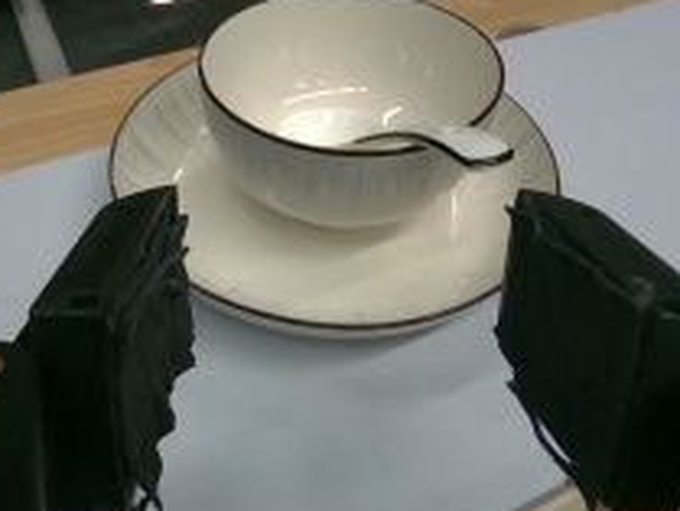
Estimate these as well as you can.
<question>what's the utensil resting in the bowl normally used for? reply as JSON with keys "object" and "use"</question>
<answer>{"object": "spoon", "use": "scooping and eating food such as soup"}</answer>
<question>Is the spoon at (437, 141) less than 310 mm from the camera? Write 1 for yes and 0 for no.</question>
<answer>1</answer>
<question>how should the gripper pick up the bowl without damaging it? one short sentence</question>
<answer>Grip the rim gently and lift slowly, keeping it level so it doesn't chip or tip.</answer>
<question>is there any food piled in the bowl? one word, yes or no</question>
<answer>No</answer>
